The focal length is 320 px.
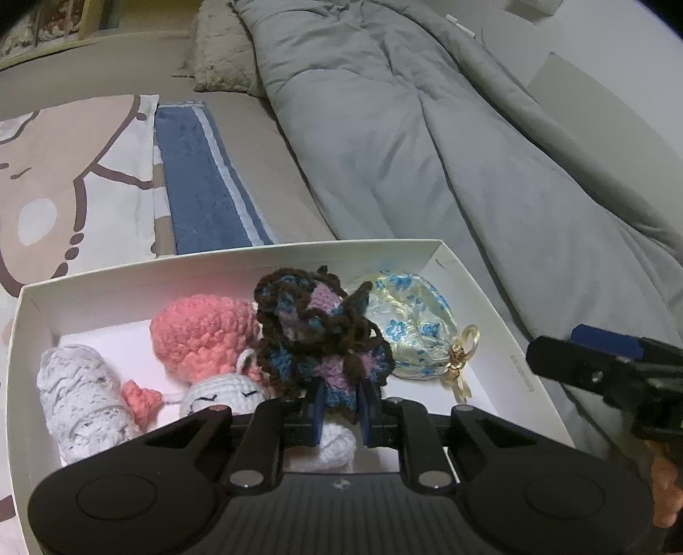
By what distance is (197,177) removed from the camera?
26.9 cm

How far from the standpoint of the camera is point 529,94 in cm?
52.2

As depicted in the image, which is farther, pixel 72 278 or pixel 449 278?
pixel 449 278

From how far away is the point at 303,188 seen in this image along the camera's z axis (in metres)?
0.353

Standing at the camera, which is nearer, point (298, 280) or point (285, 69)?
point (298, 280)

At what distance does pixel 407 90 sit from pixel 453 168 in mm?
197

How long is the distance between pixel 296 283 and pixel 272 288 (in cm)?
1.1

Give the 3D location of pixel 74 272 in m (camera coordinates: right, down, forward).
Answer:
(-0.194, -0.029, 0.169)

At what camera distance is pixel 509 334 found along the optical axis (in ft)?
0.734

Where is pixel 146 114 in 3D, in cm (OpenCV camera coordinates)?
(-24.8, -25.2, 28.9)

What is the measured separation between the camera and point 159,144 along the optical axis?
267 millimetres

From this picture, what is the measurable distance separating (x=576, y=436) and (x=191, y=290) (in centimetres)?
29.6

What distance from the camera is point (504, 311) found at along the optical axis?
0.243 metres

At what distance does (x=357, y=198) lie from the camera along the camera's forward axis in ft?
1.041

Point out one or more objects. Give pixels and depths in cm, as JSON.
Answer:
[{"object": "white box", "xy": [490, 307], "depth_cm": 23.6}, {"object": "pink crochet ball", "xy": [201, 335], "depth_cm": 14.3}, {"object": "floral pouch", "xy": [412, 328], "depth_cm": 21.1}]

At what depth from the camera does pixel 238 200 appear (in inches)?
11.18

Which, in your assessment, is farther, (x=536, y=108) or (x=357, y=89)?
(x=536, y=108)

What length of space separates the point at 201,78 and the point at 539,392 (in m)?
0.679
